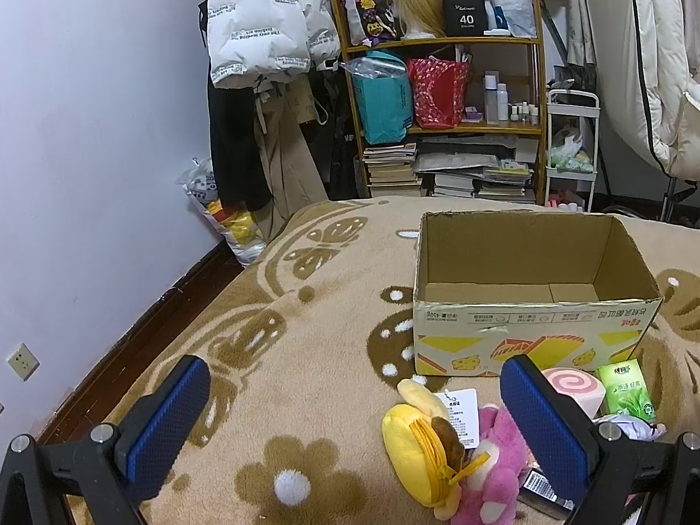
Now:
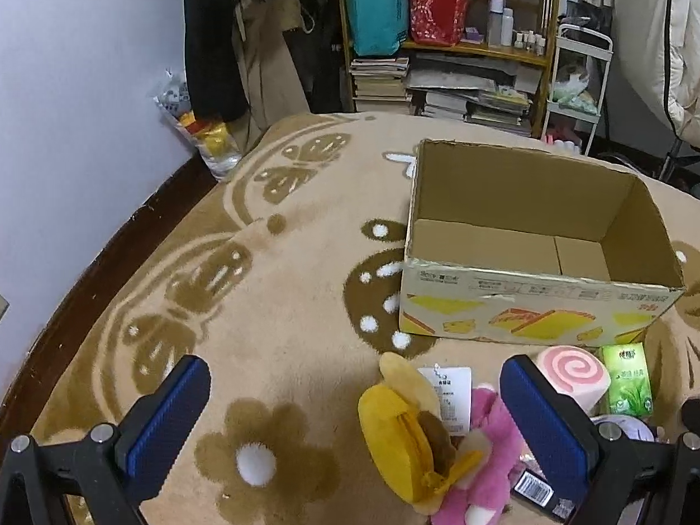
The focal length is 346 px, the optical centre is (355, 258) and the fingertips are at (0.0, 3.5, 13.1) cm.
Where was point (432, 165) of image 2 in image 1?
[434, 233]
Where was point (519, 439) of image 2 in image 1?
[523, 443]
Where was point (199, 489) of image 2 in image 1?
[237, 512]
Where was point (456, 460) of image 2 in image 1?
[468, 461]
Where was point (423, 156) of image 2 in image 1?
[425, 227]
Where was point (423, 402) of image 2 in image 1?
[435, 411]
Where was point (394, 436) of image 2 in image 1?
[410, 442]
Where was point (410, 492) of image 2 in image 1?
[428, 493]
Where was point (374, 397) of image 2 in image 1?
[392, 413]
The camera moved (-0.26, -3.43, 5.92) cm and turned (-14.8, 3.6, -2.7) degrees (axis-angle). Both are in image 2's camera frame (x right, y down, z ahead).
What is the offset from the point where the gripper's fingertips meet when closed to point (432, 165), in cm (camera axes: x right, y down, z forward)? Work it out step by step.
Match in image 1: (434, 233)
Lens distortion: too large to triangulate
Estimated depth ≈ 31.7 cm
Right of the camera ≈ 7.4 cm
Down from the camera ≈ -9.0 cm
Offset = (right, down, depth) − fingertips = (7.4, -9.0, 31.7) − (0.0, 3.5, 13.1) = (7.4, -12.5, 18.6) cm
Between the fingers? no
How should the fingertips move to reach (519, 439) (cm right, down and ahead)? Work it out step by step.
Match in image 1: (523, 443)
Lens distortion: significant, but it mostly cancels in the depth
Corrected for the turn = (523, 443) rotated by (14.8, -3.6, 2.7) degrees = (477, 343)
Disparity in y = 343 − 439 = -96 px
Pixels from centre = 343 − 258 = 85 px
Depth = (focal length × move down − pixels from centre × move ahead) ÷ disparity = (346 × (-3.43) − 85 × 5.92) ÷ (-96) = (-1186.78 − 503.2) ÷ (-96) = -1689.98 ÷ (-96) = 17.6 cm
Right of the camera ≈ 10.2 cm
Down from the camera ≈ 11.3 cm
Offset = (right, down, depth) − fingertips = (10.2, 11.3, 17.6) − (0.0, 3.5, 13.1) = (10.2, 7.8, 4.5) cm
Between the fingers? no
